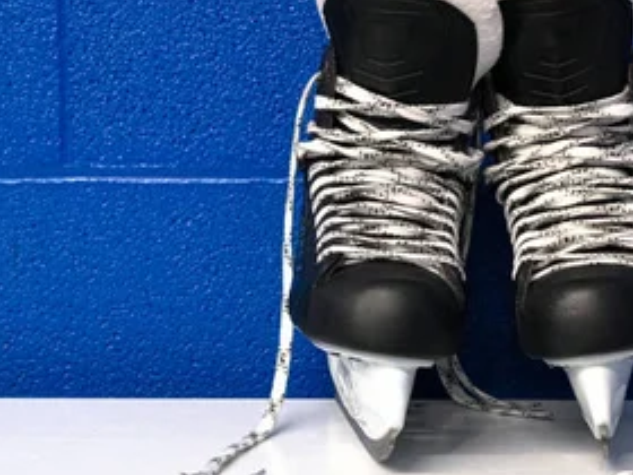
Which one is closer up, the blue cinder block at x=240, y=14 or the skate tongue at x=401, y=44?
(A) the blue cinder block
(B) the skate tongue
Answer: B
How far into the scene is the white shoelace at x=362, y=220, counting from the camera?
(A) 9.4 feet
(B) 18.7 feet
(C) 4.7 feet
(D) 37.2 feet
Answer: C
